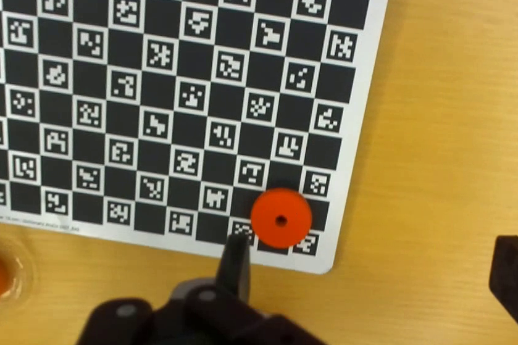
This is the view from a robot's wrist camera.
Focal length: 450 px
Measured across, the orange disc @ <281, 217> comes to 37 mm.
In camera coordinates, the checkered board has a depth of 264 mm.
As the crow flies, the orange disc @ <281, 217> to the checkered board @ <121, 94> is 119 mm.
